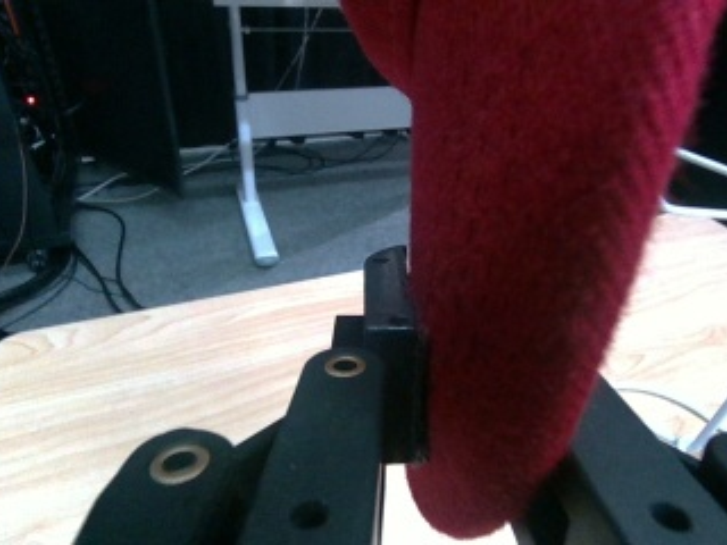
Operator: is the red cap at (541, 205) closer than 0.078 feet to the camera
A. Yes B. No
Robot: B.
Operator: is the spot at (12, 101) closer than 8 feet to the camera
A. No B. Yes
Robot: B.
Operator: is the spot at (494, 448) closer than 0.5 feet to the camera
A. Yes B. No
Robot: A.
Operator: is the spot at (246, 228) closer than 3 feet to the camera
A. Yes B. No
Robot: B.
Operator: is the spot at (151, 144) closer than 6.6 feet to the camera
A. Yes B. No
Robot: A.
Operator: is the spot at (503, 475) closer than 0.11 feet to the camera
A. Yes B. No
Robot: B.
Operator: Need depth of the spot at (57, 303) from the camera.
A. 4.3 feet B. 2.4 feet
Robot: A.
